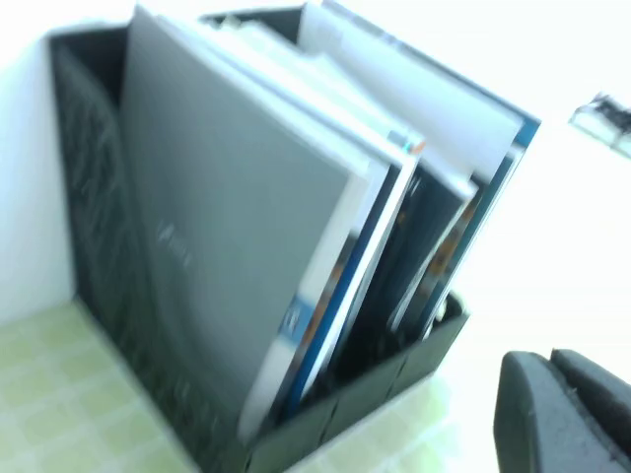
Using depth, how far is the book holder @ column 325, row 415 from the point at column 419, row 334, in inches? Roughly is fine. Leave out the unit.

5

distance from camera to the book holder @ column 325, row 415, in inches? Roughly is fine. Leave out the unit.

18

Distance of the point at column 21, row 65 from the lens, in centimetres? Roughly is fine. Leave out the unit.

43

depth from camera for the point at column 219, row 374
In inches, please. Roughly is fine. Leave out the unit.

18

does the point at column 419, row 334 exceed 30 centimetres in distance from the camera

yep

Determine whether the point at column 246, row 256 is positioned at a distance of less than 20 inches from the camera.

yep

